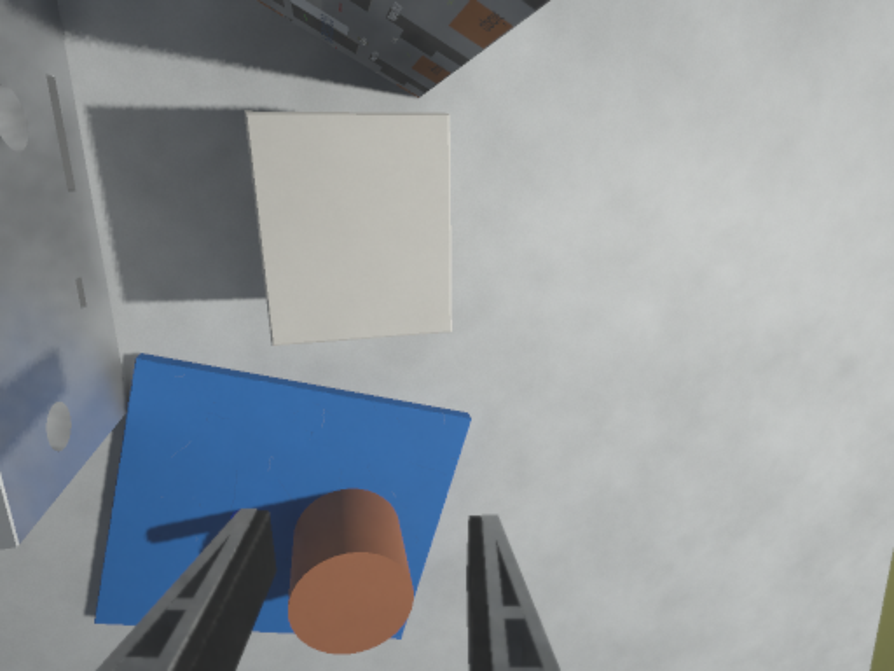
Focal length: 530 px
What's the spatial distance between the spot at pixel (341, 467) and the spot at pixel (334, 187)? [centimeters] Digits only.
15.1
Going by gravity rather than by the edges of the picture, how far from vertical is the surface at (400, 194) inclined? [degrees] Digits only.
90
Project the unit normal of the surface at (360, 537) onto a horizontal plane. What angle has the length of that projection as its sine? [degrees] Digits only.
90
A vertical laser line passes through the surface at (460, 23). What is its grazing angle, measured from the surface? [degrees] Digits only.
0
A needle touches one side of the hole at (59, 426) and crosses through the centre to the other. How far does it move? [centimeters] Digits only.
1.7
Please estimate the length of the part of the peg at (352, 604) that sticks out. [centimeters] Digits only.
4.9
